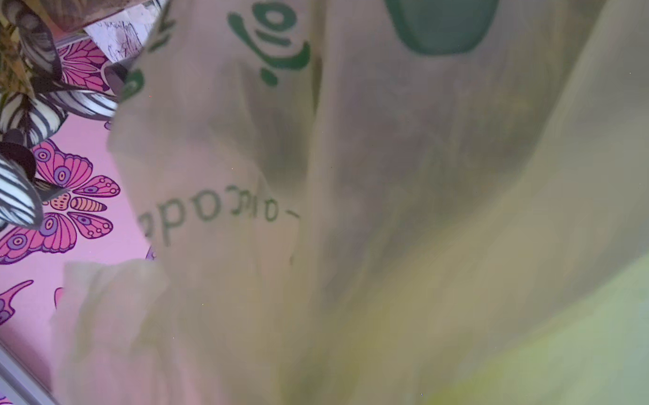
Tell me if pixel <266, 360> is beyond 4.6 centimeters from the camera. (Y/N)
Y
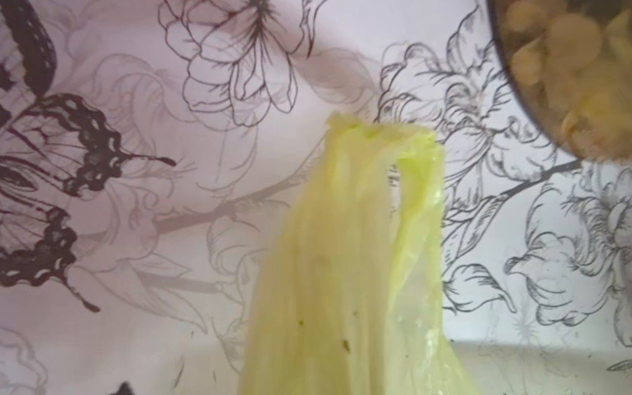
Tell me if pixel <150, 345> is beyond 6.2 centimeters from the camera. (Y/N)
Y
